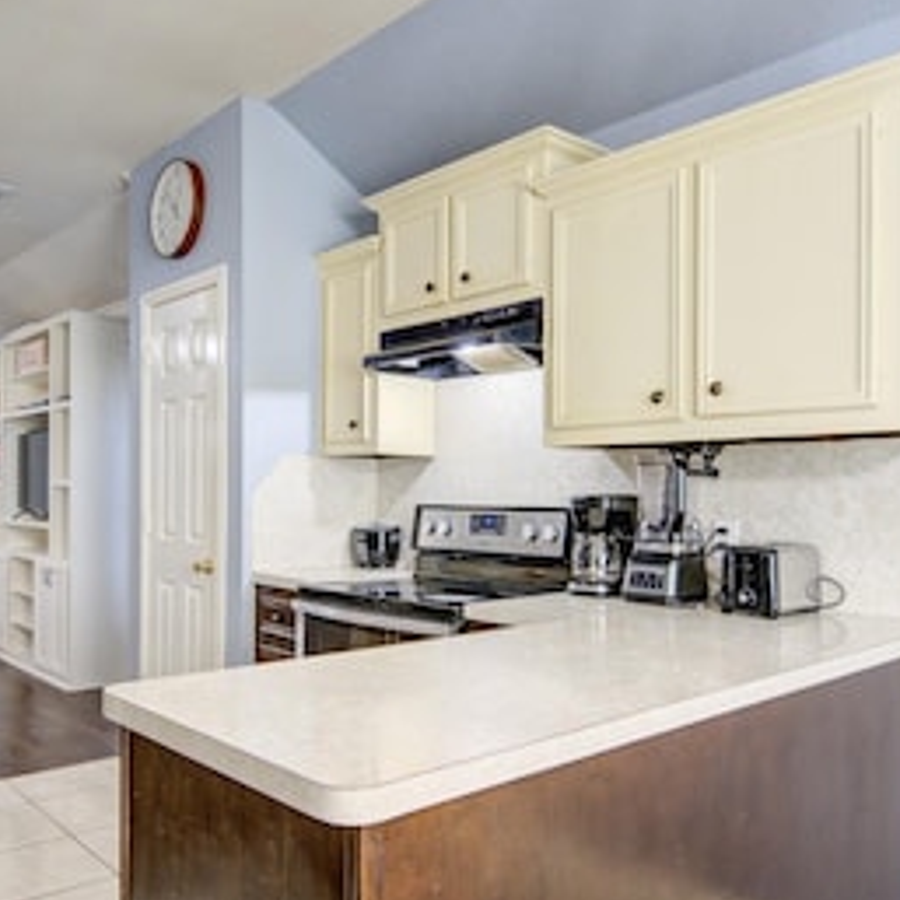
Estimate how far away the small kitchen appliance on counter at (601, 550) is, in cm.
283.4
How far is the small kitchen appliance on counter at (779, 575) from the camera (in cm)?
229.5
